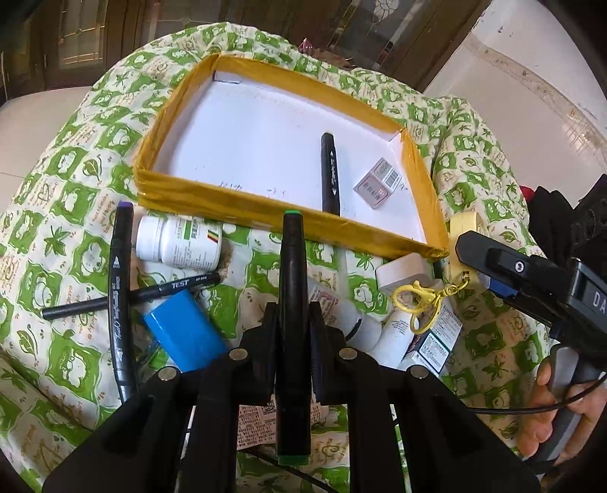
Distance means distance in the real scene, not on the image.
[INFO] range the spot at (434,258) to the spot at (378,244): 8.8 centimetres
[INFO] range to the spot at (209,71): 21.8 centimetres
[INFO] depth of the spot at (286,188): 21.2 centimetres
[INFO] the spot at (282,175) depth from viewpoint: 21.7 centimetres
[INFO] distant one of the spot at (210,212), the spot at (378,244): the spot at (378,244)
